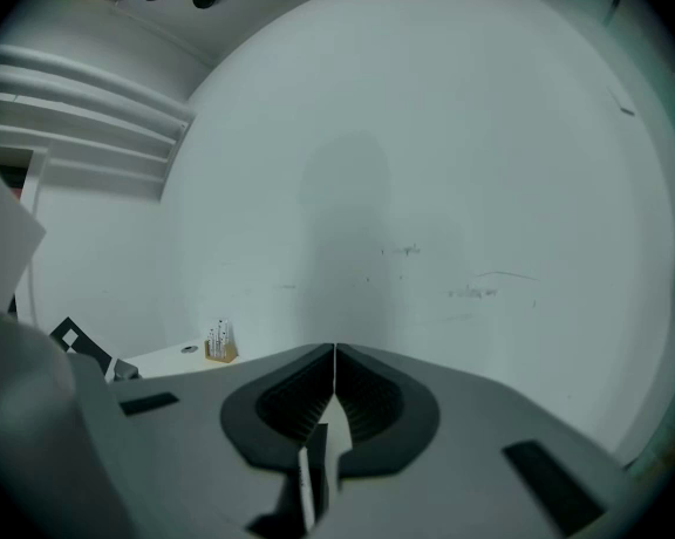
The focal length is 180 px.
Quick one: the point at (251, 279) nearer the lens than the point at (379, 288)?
No.
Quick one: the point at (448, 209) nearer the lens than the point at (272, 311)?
Yes.
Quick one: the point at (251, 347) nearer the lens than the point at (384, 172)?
No.
